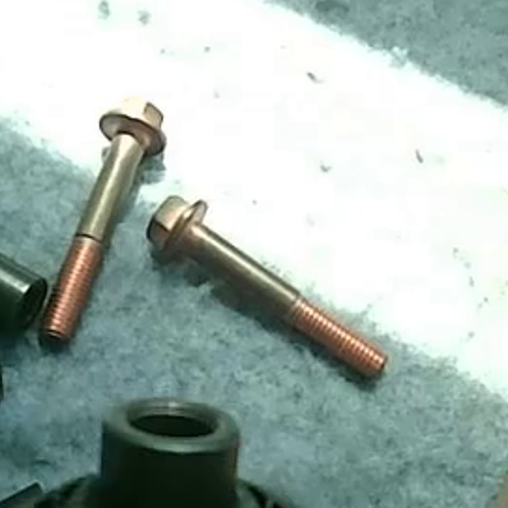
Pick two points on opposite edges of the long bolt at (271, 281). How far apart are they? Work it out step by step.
Real size ≈ 6.9 cm
Edge pixels: (156, 213), (373, 343)
Apparent size = √((373 - 156)² + (343 - 213)²) = 253 px
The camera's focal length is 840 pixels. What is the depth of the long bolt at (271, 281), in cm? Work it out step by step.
Depth = focal length × real size / apparent size = 840 × 6.9 / 253 = 22.9 cm
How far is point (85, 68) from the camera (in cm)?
26.6
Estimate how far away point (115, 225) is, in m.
0.243
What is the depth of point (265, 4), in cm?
28.2
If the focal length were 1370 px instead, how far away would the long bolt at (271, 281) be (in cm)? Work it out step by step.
Depth = focal length × real size / apparent size = 1370 × 6.9 / 253 = 37.4 cm
